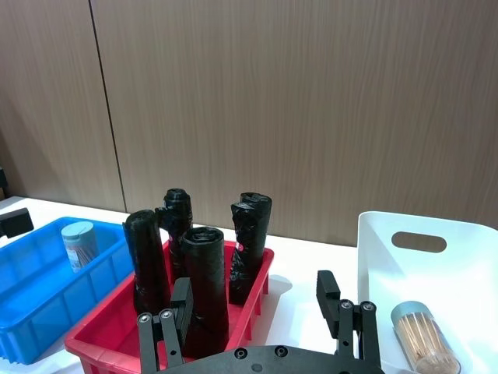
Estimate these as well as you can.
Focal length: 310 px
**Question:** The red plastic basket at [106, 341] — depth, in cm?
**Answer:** ~36.8 centimetres.

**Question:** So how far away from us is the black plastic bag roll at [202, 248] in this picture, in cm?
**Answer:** ~32.0 centimetres.

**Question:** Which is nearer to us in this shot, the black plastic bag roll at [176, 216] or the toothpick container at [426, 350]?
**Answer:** The toothpick container.

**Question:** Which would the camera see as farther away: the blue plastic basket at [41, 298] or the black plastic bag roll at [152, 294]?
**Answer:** The blue plastic basket.

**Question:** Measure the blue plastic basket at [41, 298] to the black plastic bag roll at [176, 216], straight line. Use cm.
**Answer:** ~25.7 centimetres.

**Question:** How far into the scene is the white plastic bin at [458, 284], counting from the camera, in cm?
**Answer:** ~47.4 centimetres.

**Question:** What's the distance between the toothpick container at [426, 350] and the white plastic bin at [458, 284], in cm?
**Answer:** ~18.6 centimetres.

